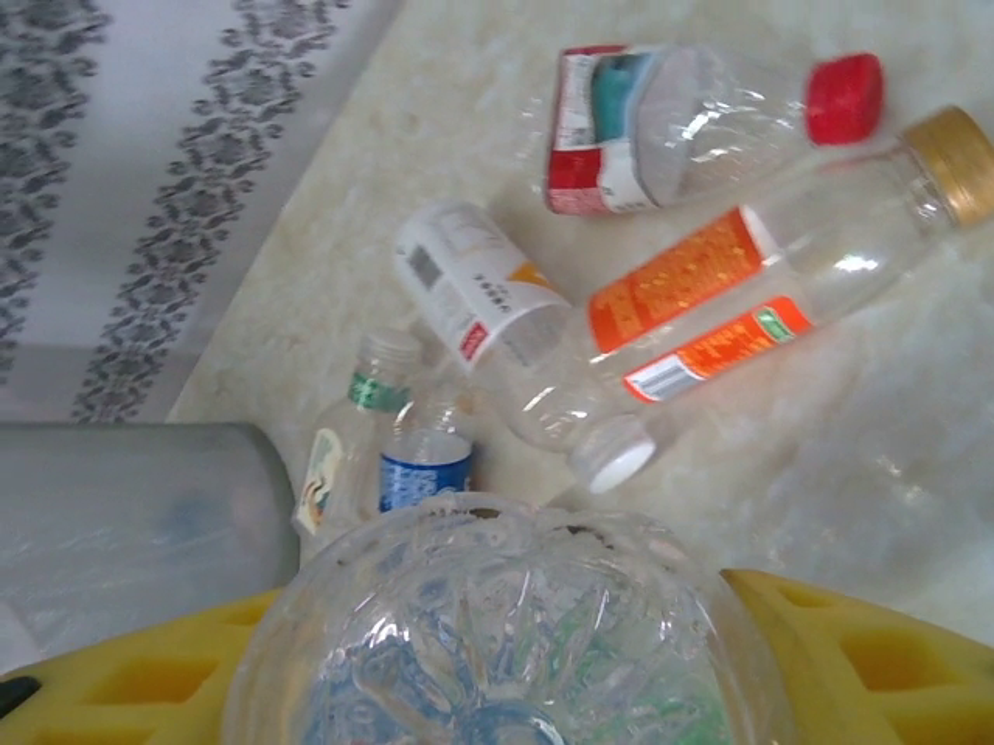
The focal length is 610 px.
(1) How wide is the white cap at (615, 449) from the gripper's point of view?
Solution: That'd be about 4.1 centimetres.
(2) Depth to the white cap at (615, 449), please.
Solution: Looks like 28.3 centimetres.
